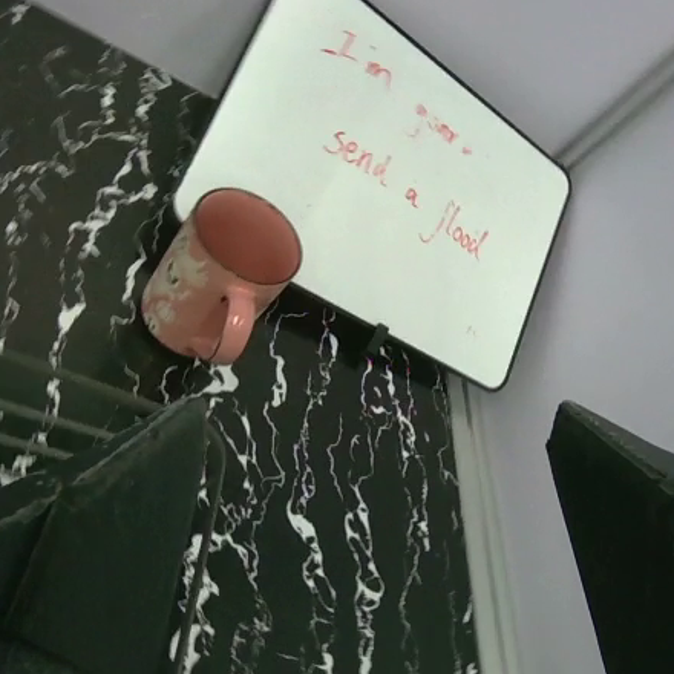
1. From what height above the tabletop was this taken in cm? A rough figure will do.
42
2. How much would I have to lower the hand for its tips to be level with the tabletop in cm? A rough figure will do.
31
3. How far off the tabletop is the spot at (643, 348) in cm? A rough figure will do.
18
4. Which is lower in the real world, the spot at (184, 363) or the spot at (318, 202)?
spot at (184, 363)
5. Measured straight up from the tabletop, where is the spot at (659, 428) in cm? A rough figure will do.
17
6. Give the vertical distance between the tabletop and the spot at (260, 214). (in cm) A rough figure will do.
12
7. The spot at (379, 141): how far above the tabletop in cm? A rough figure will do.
12
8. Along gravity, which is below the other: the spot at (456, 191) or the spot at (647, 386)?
spot at (456, 191)
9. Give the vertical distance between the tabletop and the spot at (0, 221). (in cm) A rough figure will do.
0
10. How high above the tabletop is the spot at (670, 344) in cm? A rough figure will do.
21
